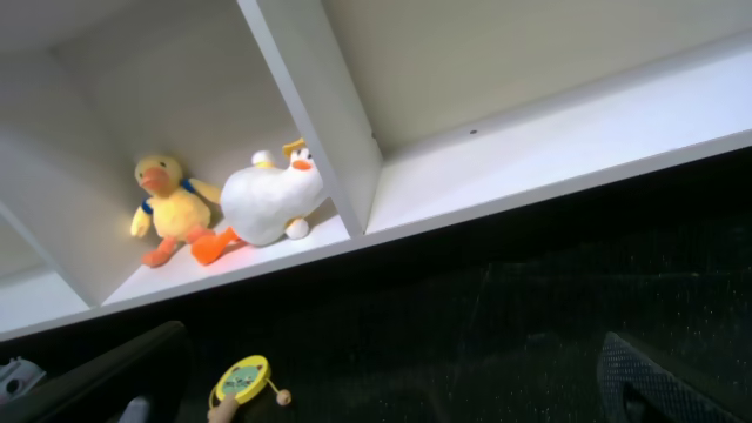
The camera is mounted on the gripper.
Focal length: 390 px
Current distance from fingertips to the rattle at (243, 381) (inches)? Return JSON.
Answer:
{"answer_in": 11.4}
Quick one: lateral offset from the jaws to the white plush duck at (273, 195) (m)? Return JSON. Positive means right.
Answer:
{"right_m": -0.096}
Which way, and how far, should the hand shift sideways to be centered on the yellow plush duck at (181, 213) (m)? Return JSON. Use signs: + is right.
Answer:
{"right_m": -0.233}
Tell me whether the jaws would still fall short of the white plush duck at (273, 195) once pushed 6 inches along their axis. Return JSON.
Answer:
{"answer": true}
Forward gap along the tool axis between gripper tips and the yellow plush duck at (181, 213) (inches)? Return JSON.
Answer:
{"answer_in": 12.8}
